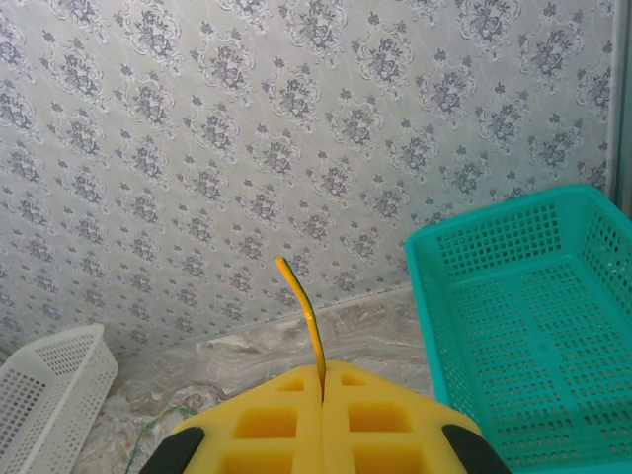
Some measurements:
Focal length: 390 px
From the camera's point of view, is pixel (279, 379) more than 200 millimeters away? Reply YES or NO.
NO

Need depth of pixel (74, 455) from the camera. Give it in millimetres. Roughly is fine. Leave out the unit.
660

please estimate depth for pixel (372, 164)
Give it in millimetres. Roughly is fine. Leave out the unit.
530

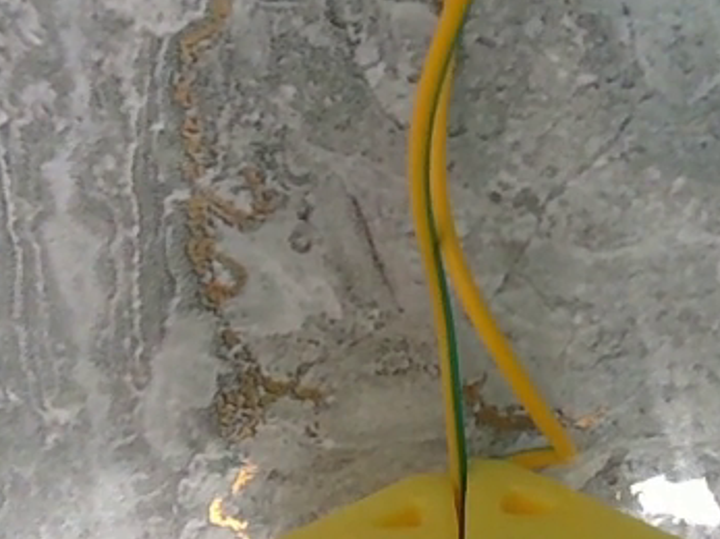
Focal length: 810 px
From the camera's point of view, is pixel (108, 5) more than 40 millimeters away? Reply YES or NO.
YES

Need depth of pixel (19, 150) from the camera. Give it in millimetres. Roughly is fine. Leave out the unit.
86

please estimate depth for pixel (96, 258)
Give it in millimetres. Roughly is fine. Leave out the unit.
89

